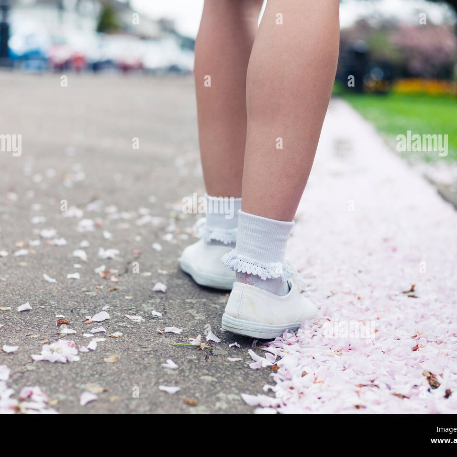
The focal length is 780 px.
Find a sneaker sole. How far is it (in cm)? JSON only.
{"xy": [256, 328], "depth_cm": 110.6}
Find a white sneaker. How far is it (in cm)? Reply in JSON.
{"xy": [264, 311], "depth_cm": 111.4}
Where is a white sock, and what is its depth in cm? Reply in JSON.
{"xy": [260, 253], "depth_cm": 111.2}
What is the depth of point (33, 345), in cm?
106.7
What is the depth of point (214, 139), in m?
1.287
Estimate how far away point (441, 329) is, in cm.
116.8
